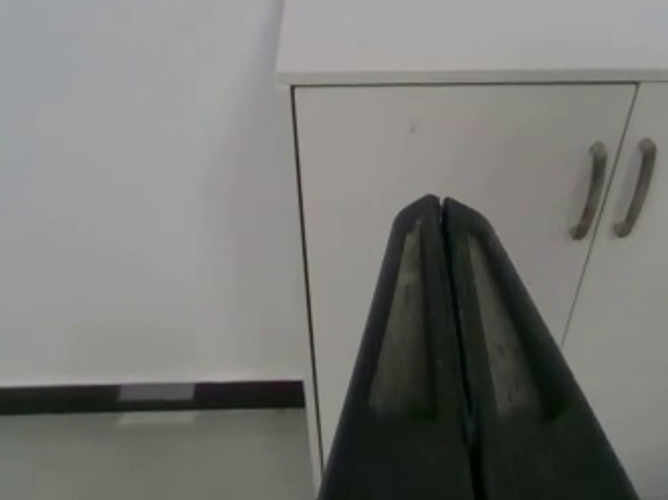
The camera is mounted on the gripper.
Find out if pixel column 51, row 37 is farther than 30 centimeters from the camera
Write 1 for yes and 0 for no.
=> 1
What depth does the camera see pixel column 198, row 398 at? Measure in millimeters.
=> 1030 millimeters from the camera.
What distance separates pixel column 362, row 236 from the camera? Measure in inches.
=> Approximately 19.8 inches.
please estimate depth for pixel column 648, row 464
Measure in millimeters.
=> Roughly 737 millimeters.
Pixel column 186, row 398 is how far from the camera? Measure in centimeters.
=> It's 103.0 centimeters away.
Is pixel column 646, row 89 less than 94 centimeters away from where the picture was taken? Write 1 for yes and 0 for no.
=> 1
